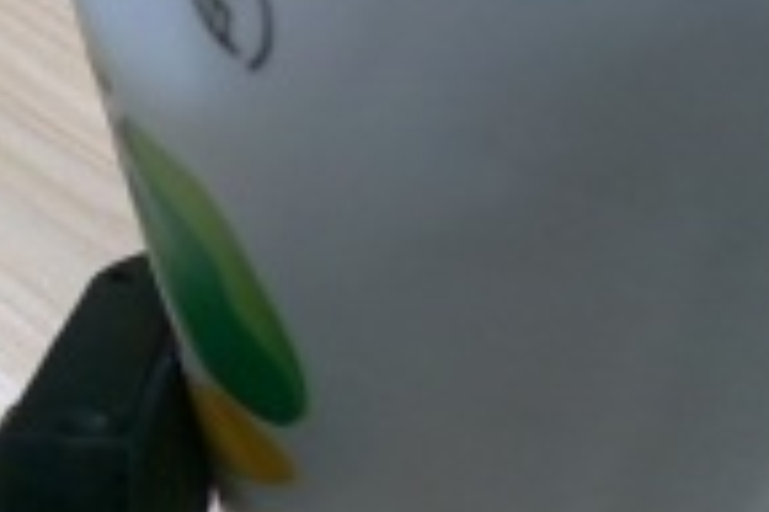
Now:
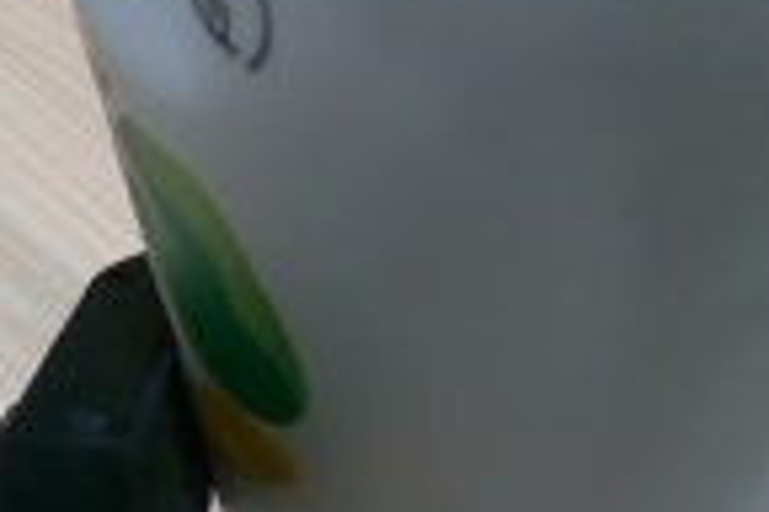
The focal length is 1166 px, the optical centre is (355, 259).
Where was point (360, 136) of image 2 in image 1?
moved
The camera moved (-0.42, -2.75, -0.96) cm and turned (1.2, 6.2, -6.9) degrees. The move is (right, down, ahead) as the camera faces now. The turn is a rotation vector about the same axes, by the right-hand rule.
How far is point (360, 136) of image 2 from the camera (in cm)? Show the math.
Same point in image 1: it moved, so can't triangulate
Depth ≈ 5.4 cm
